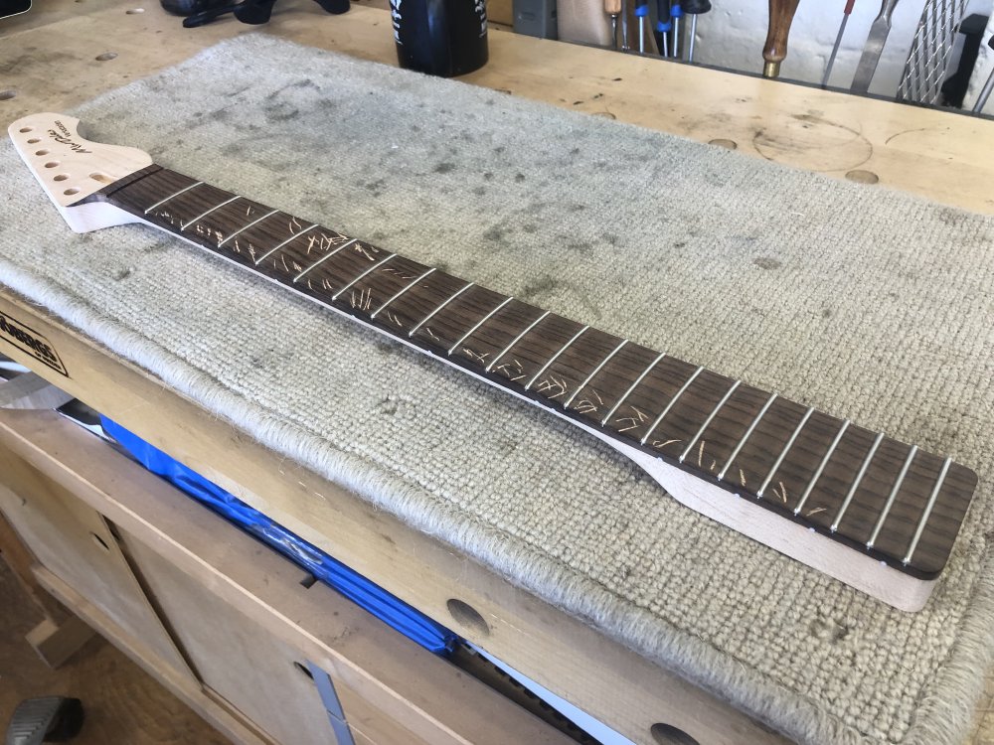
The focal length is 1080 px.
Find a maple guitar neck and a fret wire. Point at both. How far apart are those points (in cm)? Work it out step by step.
Maple guitar neck: pixel (609, 393), depth ~ 54.6 cm
Fret wire: pixel (892, 497), depth ~ 48.9 cm
Difference in the image plane ~ 13.0 cm
Depth difference = 54.6 - 48.9 = 5.7 cm
Straight-line distance = sqrt(difference in the image plane**2 + depth difference**2) = sqrt(13.0**2 + 5.7**2) = 14.2 cm
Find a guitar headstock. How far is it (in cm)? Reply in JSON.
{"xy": [75, 167], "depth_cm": 73.6}
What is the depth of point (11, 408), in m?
0.841
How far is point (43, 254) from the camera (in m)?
0.672
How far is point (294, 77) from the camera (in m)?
0.897
